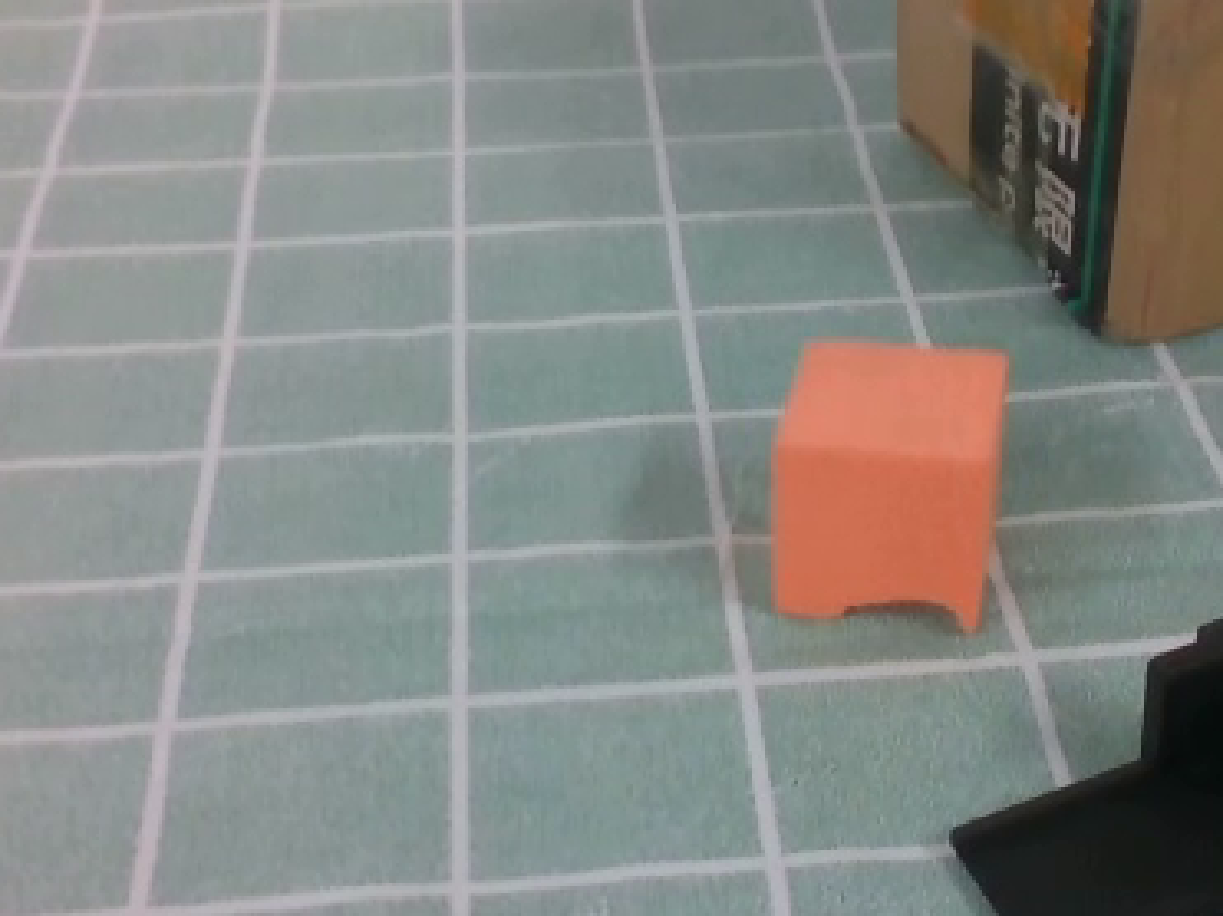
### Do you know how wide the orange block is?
3.7 centimeters.

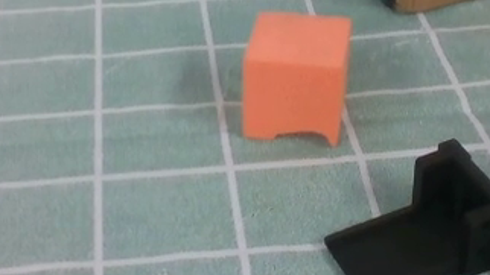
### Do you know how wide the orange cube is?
3.6 centimeters.

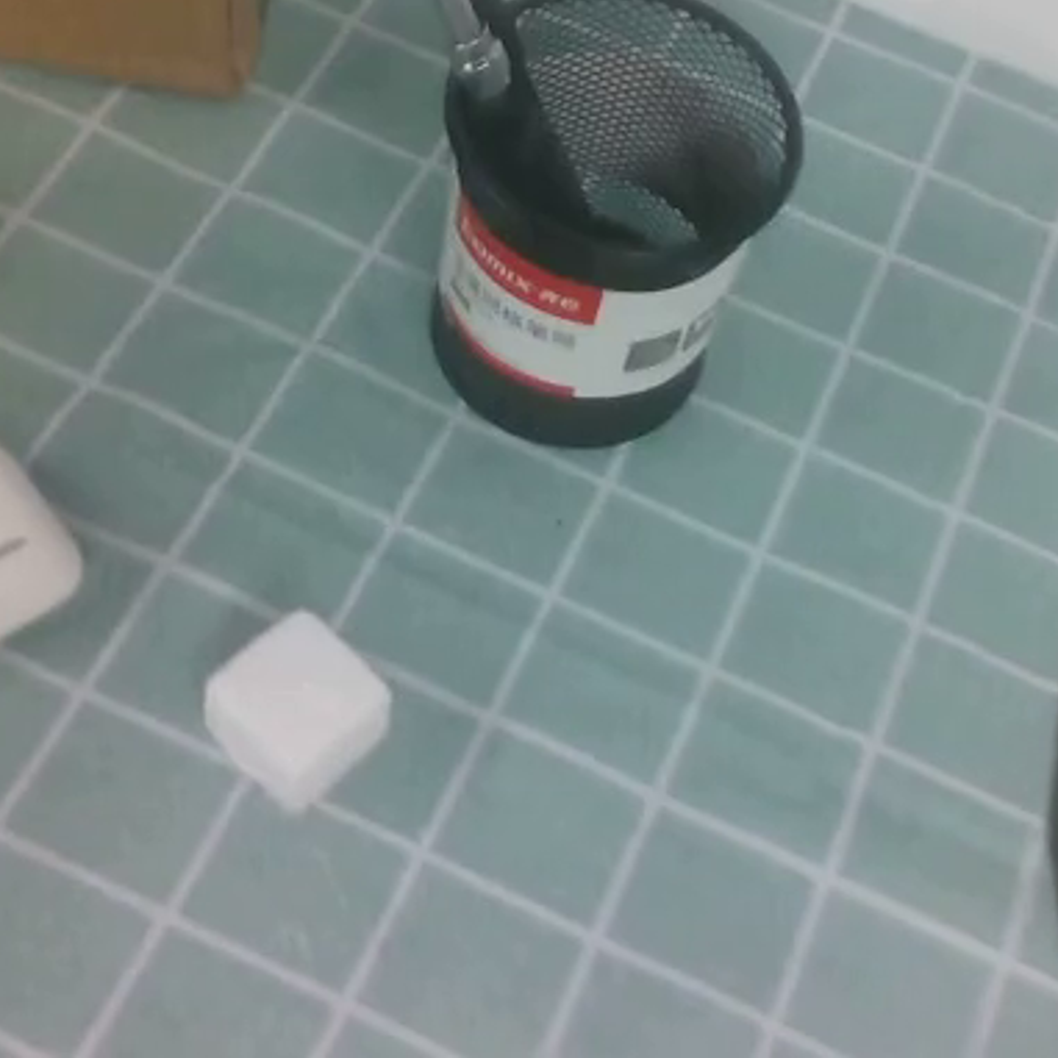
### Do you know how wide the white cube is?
4.4 centimeters.

